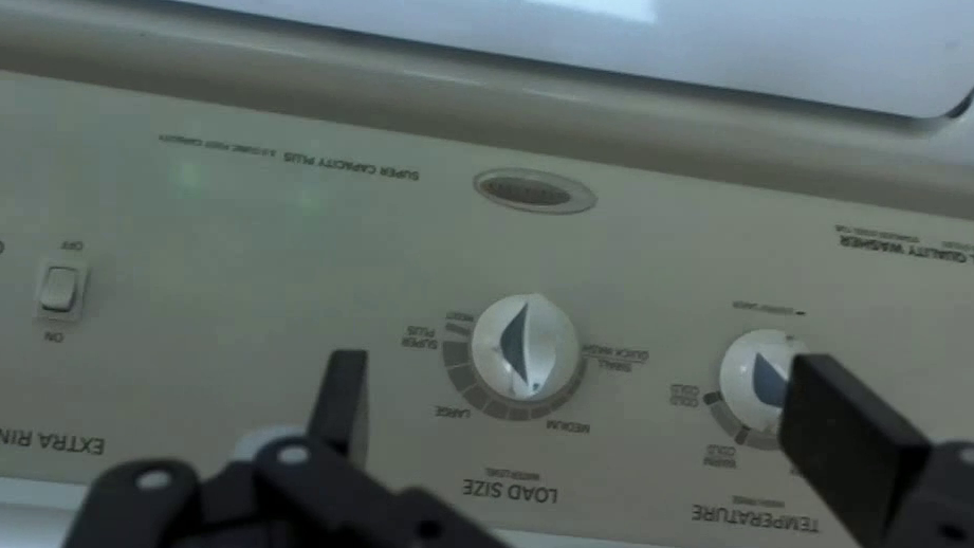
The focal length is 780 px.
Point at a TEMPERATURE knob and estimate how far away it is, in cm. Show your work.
Location: (750, 378)
Endpoints: (739, 425), (769, 329)
Apparent size = √((769 − 739)² + (425 − 329)²) = 101 px
Physical size ≈ 3.8 cm
Distance from the camera = focal length × physical size / apparent size = 780 × 3.8 / 101 = 29.3 cm
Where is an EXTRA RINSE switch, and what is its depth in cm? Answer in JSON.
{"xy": [60, 289], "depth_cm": 27.1}
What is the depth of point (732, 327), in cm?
30.0
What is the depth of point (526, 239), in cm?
29.9
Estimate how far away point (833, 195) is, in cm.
34.8
